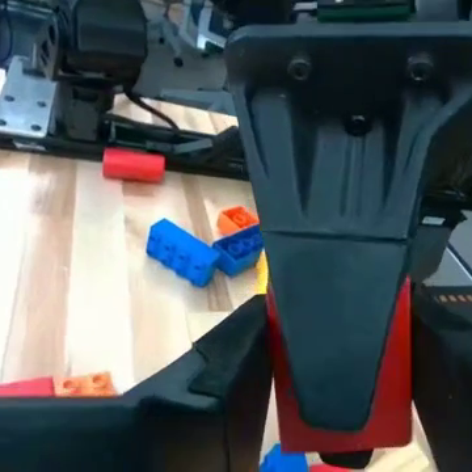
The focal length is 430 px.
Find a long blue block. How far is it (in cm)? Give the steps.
Location: (176, 248)
Endpoints: (150, 232), (213, 272)
Size in the image = sqrt((213 - 150)^2 + (272 - 232)^2) = 75 px
Physical size: about 6.8 cm
Distance = focal length * physical size / size in the image = 430 * 6.8 / 75 = 39.0 cm
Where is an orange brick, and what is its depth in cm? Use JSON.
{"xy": [88, 386], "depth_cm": 25.9}
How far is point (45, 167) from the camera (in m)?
0.43
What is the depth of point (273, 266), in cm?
8.6
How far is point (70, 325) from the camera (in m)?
0.31
